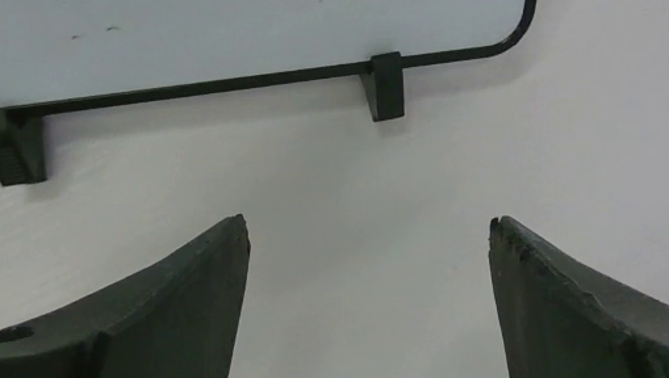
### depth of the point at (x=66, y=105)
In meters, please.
around 0.237m

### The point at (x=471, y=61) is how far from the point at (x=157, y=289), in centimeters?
around 23.3cm

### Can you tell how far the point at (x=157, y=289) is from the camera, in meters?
around 0.098m

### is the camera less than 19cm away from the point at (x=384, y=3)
no

